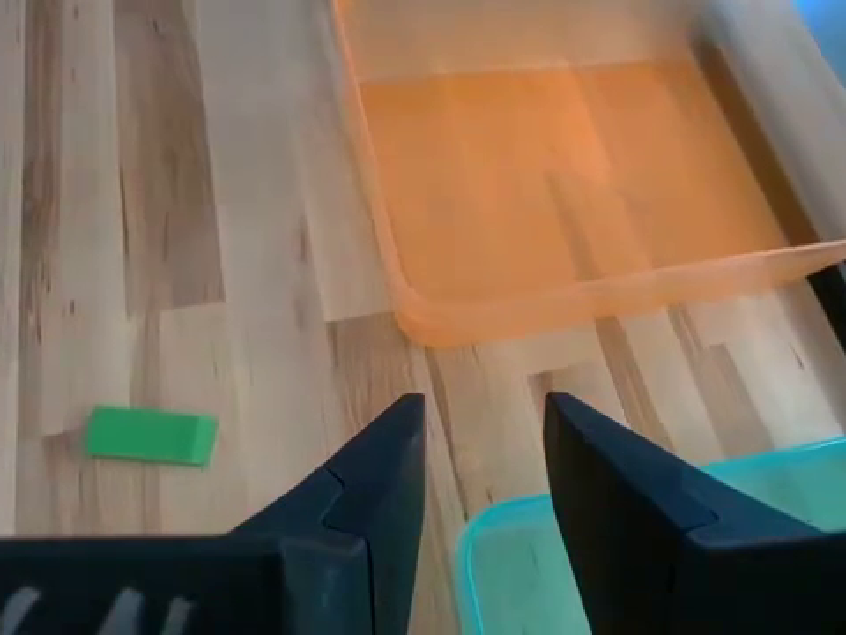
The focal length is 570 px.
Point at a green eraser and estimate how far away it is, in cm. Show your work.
Location: (148, 434)
Opposite edges: (84, 429), (214, 441)
Size in the image = sqrt((214 - 84)^2 + (441 - 429)^2) = 131 px
Actual size: about 5.2 cm
Distance from the camera = focal length * actual size / size in the image = 570 * 5.2 / 131 = 22.6 cm
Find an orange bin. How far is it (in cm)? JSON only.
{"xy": [603, 177], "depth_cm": 33.8}
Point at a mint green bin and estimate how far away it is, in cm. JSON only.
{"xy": [832, 489], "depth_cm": 28.3}
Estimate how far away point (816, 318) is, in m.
0.324
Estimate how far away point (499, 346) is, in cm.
28.6
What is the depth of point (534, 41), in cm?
37.2
